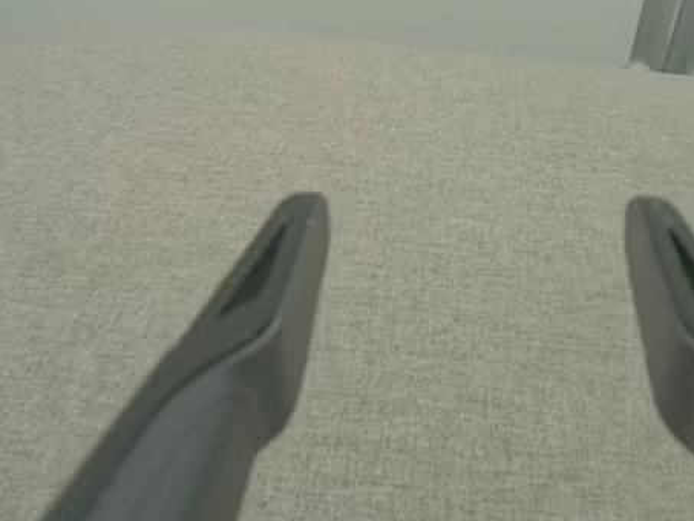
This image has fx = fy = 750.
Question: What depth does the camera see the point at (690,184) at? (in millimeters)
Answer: 305 millimeters

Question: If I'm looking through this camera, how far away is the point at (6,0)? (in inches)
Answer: 30.7 inches

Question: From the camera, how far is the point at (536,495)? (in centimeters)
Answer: 20.2 centimeters

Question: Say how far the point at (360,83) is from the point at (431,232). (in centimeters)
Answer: 12.9 centimeters

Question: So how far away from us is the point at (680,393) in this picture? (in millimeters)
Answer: 81 millimeters

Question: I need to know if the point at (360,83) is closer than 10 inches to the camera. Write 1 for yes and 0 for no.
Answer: 0

